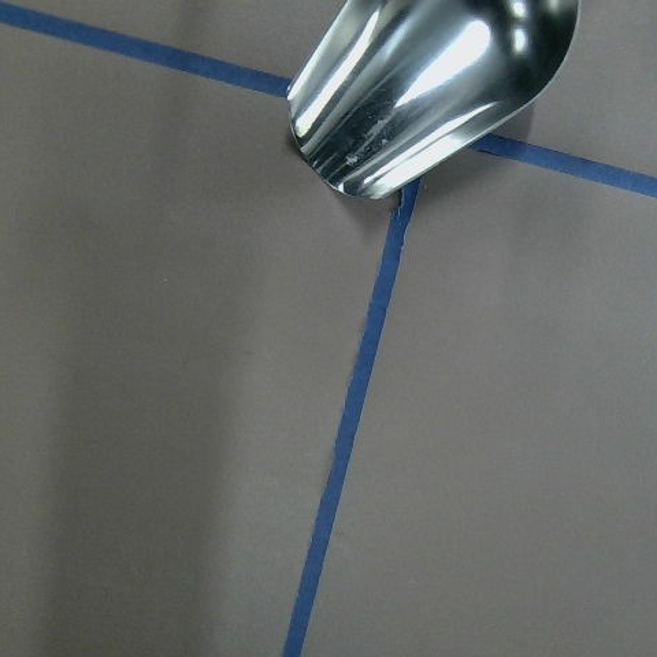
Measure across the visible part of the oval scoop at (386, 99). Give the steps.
Physical size ≈ 11.9 cm
Edges: (288, 99), (533, 99)
Size in pixels = 533 - 288 = 245 px
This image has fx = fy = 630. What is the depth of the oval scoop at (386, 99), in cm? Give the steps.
Depth = focal length · physical size / size in pixels = 630 · 11.9 / 245 = 30.6 cm
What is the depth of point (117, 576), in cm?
34.5
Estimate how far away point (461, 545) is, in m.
0.35
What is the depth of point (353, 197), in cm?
33.0
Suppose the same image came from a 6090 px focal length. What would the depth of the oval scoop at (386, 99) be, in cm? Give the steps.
Depth = focal length · physical size / size in pixels = 6090 · 11.9 / 245 = 295.8 cm
